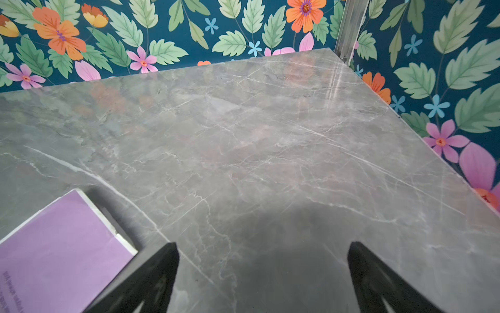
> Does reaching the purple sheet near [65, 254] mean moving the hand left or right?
left
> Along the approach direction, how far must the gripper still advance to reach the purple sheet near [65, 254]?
4.3cm
